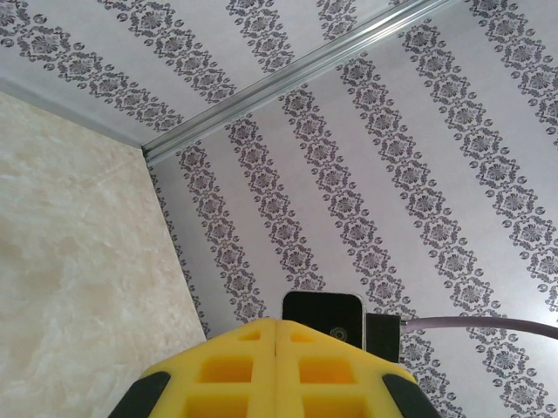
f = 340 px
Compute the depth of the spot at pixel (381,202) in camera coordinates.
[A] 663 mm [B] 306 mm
[A] 663 mm
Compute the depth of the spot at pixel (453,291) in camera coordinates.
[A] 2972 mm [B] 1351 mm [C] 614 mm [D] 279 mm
[C] 614 mm
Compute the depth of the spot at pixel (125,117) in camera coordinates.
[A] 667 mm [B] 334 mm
[A] 667 mm
